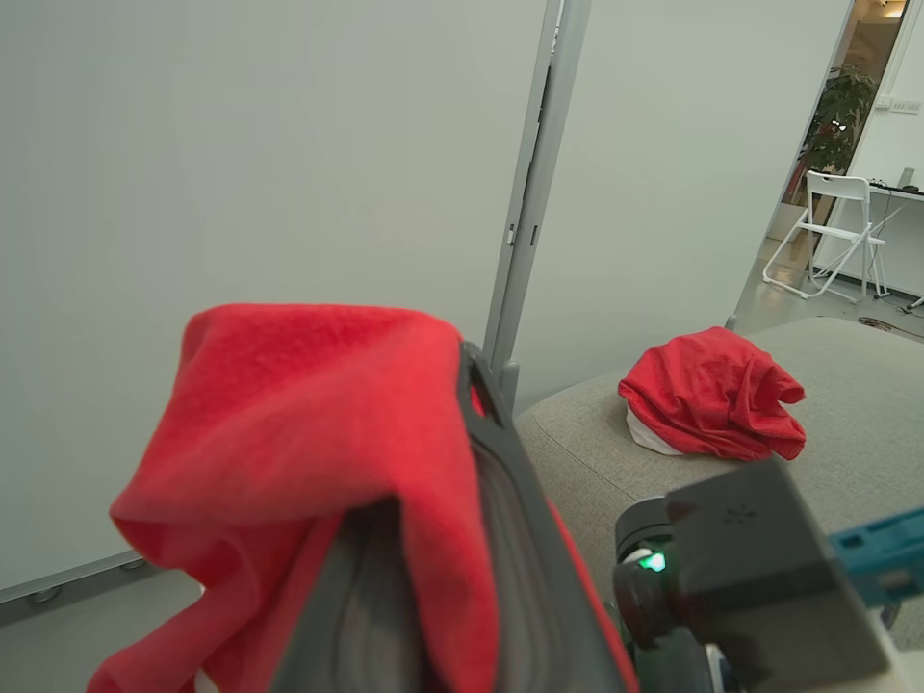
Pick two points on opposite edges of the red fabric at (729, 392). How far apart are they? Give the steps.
Actual size ≈ 12.3 cm
Opposite edges: (681, 451), (763, 352)
Size in pixels = √((763 − 681)² + (451 − 352)²) = 129 px
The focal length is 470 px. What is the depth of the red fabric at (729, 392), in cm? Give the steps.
Depth = focal length × actual size / size in pixels = 470 × 12.3 / 129 = 44.8 cm
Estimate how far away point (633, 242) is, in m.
0.960
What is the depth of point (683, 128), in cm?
90.2
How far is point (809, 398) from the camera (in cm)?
59.9
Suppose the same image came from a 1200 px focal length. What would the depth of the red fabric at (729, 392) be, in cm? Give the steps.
Depth = focal length × actual size / size in pixels = 1200 × 12.3 / 129 = 114.4 cm
